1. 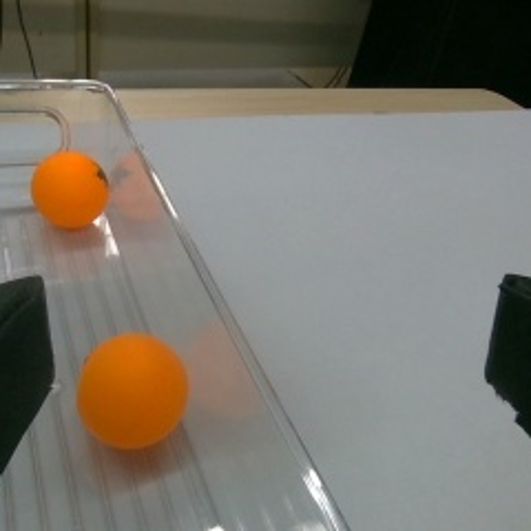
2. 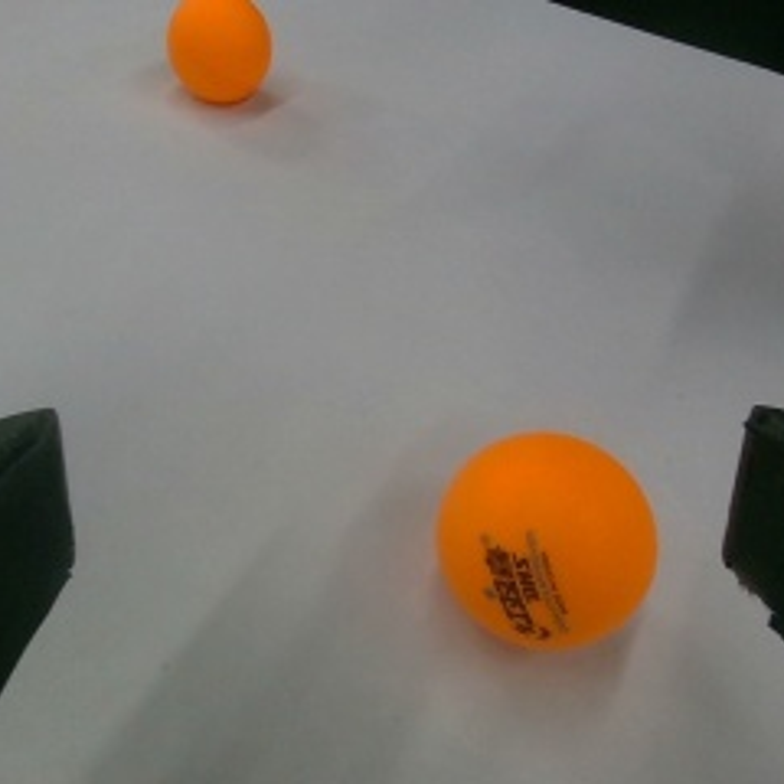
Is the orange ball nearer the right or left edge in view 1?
left
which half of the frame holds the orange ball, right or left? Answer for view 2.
right
